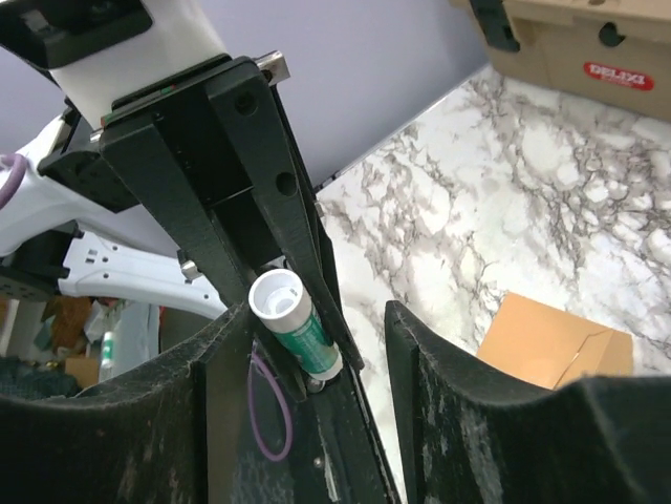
TCP lateral offset to the glue stick at (x=280, y=301) (cm; count right as positive)	-1.5
